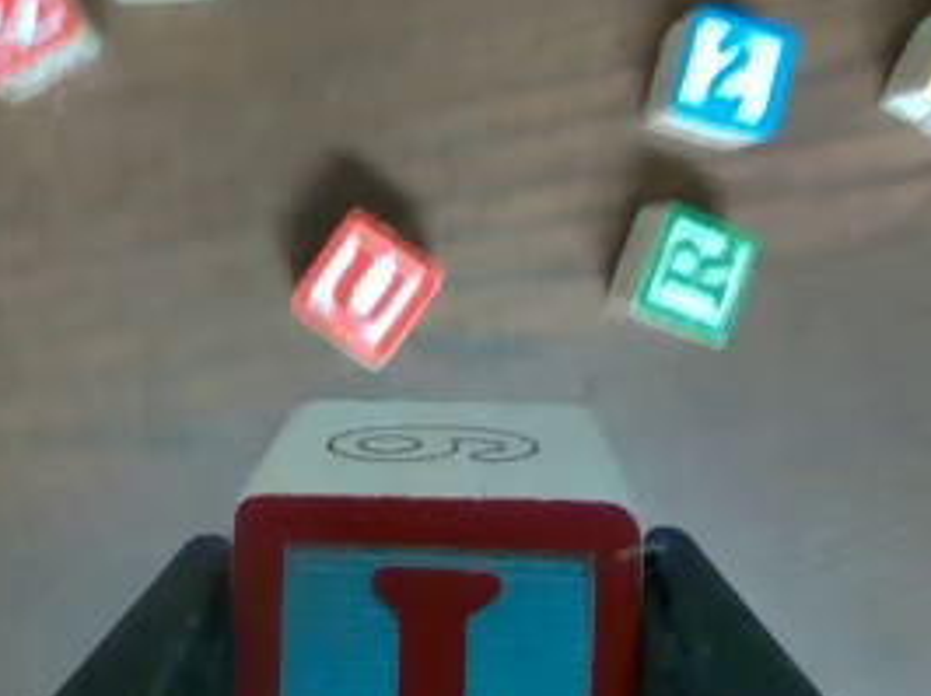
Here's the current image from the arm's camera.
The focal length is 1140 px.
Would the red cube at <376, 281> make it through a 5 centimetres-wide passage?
Yes.

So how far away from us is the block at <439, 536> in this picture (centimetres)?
8.1 centimetres.

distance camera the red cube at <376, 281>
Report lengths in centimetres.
30.1 centimetres.

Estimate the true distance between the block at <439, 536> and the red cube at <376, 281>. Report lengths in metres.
0.220 metres.

